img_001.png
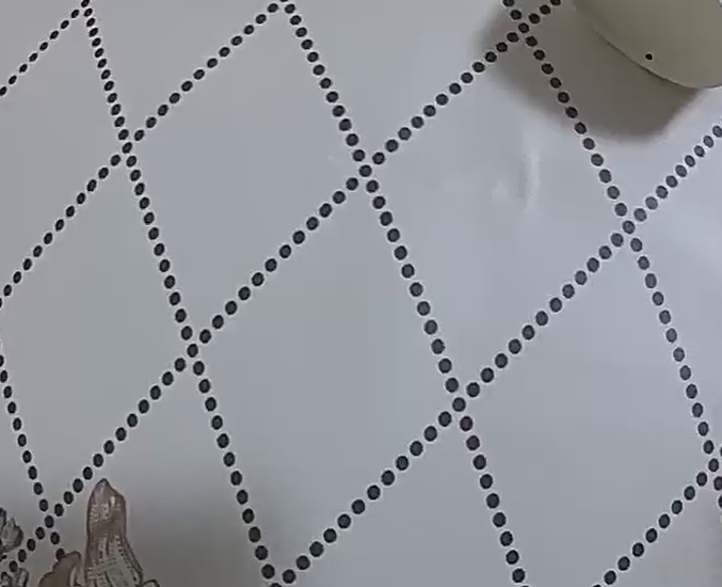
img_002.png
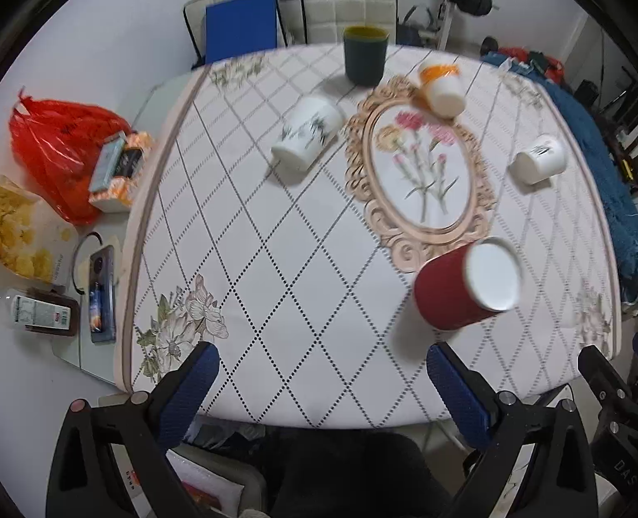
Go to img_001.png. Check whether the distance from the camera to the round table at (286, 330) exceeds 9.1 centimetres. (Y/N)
Y.

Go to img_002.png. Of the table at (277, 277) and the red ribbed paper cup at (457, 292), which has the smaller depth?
The red ribbed paper cup.

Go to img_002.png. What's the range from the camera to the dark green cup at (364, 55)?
Roughly 30.0 centimetres.

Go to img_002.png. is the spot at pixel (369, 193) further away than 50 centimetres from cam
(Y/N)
N.

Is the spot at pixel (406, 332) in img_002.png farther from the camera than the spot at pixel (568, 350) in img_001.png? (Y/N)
Y.

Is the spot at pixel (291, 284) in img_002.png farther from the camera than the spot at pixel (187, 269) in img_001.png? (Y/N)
Y.

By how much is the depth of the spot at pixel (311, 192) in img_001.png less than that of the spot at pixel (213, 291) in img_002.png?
12.7 centimetres.

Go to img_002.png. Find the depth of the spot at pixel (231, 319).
Roughly 28.6 centimetres.

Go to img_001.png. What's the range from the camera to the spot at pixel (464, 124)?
Roughly 16.9 centimetres.

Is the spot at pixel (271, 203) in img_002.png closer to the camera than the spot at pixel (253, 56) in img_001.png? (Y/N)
N.

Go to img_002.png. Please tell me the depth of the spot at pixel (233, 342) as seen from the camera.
Roughly 27.8 centimetres.

